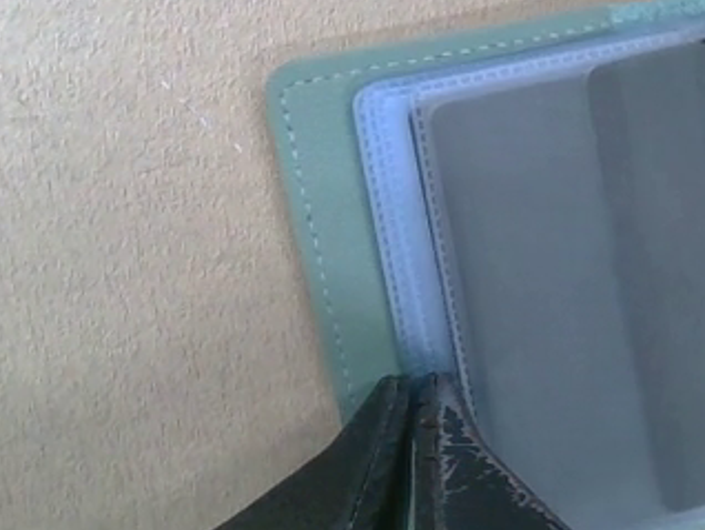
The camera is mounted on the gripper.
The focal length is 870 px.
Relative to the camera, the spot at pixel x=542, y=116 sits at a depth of 146 millimeters.
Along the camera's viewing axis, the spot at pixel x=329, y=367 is 152 millimeters out.
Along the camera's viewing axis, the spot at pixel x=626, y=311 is 154 millimeters out.
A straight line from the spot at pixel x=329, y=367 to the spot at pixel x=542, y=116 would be 57 millimeters long.
